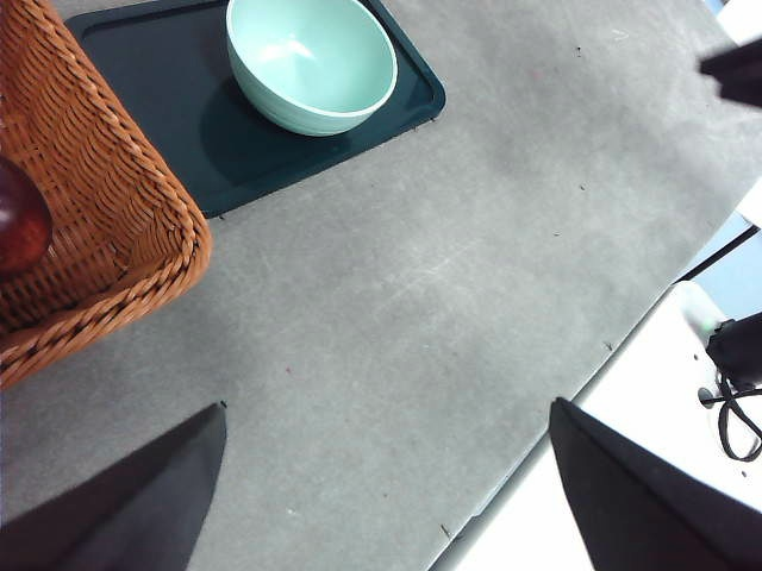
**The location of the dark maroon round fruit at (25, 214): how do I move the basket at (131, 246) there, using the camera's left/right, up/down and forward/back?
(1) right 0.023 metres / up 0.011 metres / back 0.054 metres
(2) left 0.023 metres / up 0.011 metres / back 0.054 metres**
(2) left 0.023 metres / up 0.011 metres / back 0.054 metres

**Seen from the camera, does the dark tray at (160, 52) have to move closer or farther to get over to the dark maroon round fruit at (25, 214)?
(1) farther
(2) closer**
(2) closer

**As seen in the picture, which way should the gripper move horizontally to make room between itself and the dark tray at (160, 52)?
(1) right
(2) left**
(1) right

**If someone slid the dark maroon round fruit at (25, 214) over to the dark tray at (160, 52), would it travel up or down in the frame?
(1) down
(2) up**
(2) up

